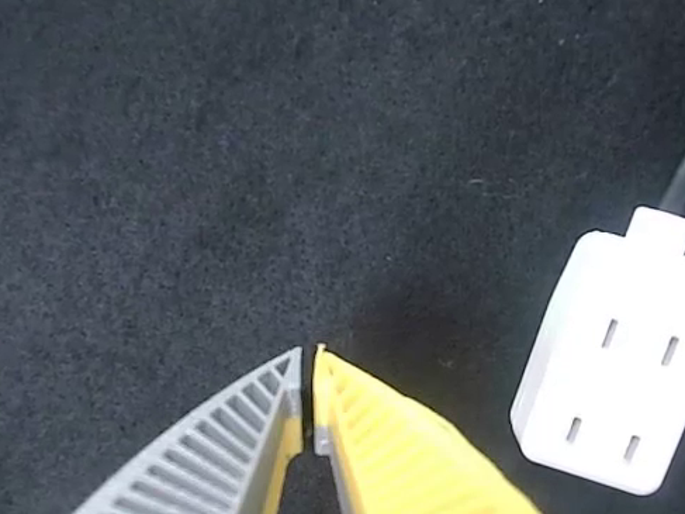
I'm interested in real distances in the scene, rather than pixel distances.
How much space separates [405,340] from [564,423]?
0.124 feet

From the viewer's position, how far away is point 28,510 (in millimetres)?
153

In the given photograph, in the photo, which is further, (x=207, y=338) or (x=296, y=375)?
(x=207, y=338)

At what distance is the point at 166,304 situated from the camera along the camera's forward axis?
5.80 inches

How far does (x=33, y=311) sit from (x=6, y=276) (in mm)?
10

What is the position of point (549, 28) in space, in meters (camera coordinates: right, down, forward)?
(0.044, -0.049, 0.138)

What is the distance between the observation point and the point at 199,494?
90mm

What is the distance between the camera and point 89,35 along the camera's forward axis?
0.142 m

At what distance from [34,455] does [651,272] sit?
143 mm

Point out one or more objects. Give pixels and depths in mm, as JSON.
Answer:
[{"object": "socket", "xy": [623, 364], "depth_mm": 125}]

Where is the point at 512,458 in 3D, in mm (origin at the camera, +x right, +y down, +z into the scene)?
(39, 47, 148)

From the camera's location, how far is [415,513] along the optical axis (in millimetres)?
86

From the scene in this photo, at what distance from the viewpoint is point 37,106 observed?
5.66 inches

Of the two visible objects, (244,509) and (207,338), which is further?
(207,338)

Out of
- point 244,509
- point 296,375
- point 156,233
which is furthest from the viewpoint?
point 156,233

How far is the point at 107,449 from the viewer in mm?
151

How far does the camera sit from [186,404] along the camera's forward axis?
0.150 metres

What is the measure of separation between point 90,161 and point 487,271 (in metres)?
0.092
